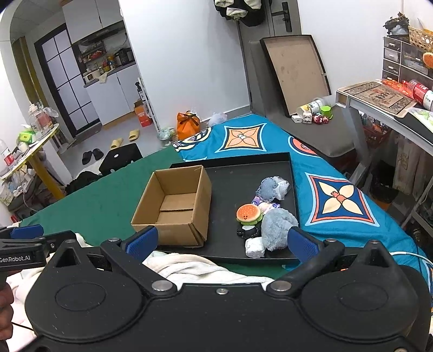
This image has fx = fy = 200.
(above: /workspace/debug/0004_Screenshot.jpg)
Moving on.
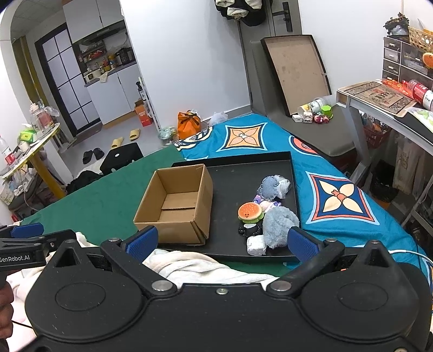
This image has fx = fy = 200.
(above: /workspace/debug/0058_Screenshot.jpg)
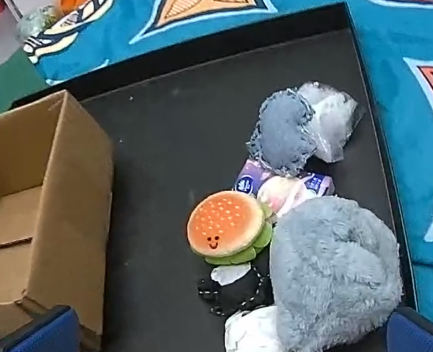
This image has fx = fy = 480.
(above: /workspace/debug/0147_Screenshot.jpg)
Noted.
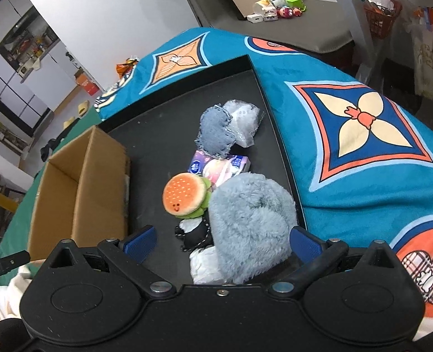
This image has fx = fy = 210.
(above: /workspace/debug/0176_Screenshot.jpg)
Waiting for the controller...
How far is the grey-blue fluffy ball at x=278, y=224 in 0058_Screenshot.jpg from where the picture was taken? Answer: Roughly 0.384 m from the viewpoint.
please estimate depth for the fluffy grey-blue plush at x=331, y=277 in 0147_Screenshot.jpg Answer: I'd say 0.241 m.
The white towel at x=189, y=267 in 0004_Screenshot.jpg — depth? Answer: It's 0.361 m away.
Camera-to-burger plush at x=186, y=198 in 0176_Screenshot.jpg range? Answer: That's 0.215 m.
